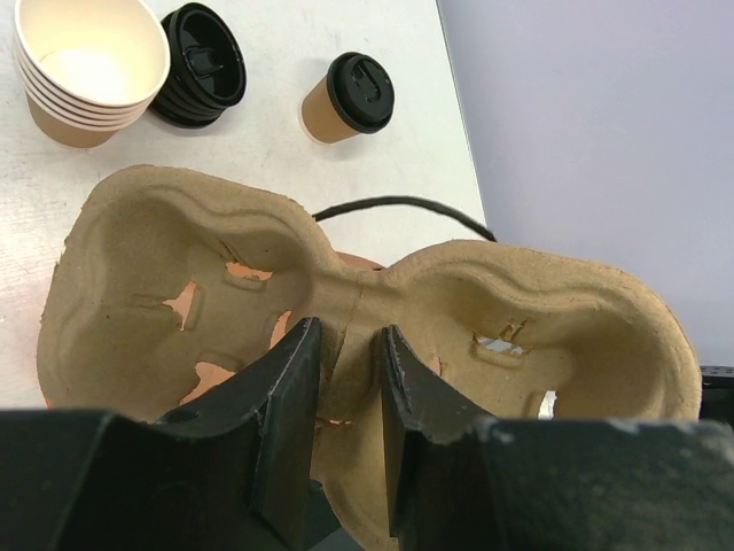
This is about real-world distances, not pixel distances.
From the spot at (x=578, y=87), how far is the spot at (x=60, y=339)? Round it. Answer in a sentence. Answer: Measured point to point, the spot at (x=578, y=87) and the spot at (x=60, y=339) are 73 centimeters apart.
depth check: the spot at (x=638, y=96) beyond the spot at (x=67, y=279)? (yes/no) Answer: Yes.
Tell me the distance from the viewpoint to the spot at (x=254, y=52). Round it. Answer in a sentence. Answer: The camera is separated from the spot at (x=254, y=52) by 52 centimeters.
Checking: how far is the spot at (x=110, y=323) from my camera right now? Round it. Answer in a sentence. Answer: The camera sees the spot at (x=110, y=323) at a depth of 17 centimeters.
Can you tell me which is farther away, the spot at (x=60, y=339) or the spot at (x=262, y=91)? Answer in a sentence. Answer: Of the spot at (x=60, y=339) and the spot at (x=262, y=91), the camera is farther from the spot at (x=262, y=91).
